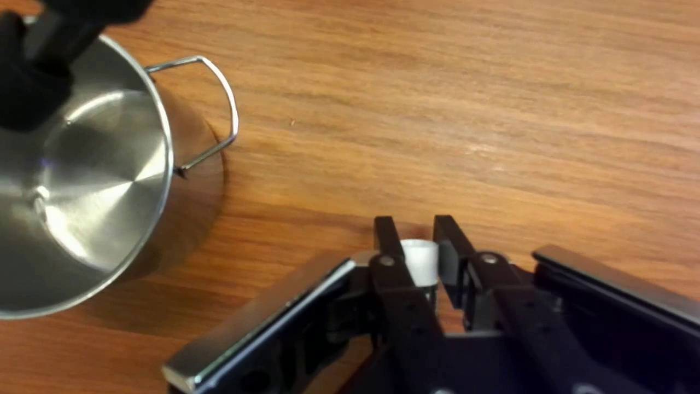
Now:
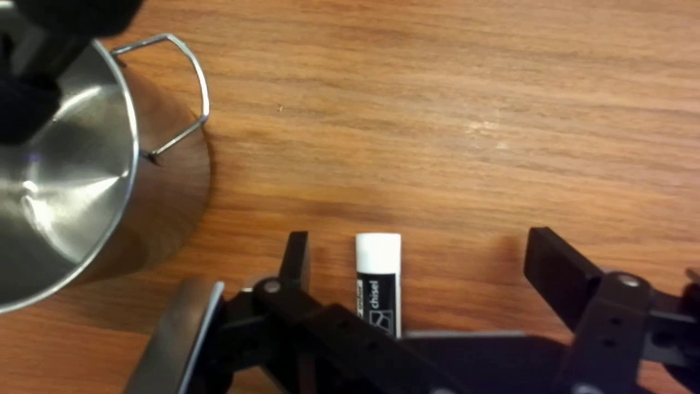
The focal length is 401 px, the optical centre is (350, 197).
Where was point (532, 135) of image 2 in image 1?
[526, 159]
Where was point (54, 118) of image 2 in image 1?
[68, 119]
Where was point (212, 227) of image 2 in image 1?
[223, 233]
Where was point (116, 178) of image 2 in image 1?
[130, 183]
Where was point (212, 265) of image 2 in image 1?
[222, 270]
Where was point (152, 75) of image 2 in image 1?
[168, 84]
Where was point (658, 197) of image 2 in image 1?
[635, 220]
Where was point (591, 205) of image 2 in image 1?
[576, 225]
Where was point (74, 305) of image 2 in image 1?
[82, 305]
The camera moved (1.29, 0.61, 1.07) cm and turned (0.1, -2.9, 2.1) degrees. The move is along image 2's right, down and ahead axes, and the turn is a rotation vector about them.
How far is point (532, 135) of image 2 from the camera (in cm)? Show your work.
Match in image 1: (526, 159)
Lens distortion: small
Without the rotation = (526, 159) rotated by (-0.1, 2.9, -2.1) degrees = (549, 152)
Shift in x = 549 - 532 = 17 px
Pixels from centre = 549 - 350 = 199 px
Depth = (focal length * move right - pixels from centre * move ahead) / shift = (401 * 1.29 - 199 * 1.07) / 17 = (517.29 - 212.93) / 17 = 304.36 / 17 = 17.9 cm
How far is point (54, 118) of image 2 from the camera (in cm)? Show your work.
Match in image 1: (68, 119)
Lens distortion: small
Without the rotation = (68, 119) rotated by (-0.1, 2.9, -2.1) degrees = (95, 132)
Shift in x = 95 - 54 = 41 px
Pixels from centre = 95 - 350 = -255 px
Depth = (focal length * move right - pixels from centre * move ahead) / shift = (401 * 1.29 - (-255) * 1.07) / 41 = (517.29 - (-272.85)) / 41 = 790.14 / 41 = 19.3 cm
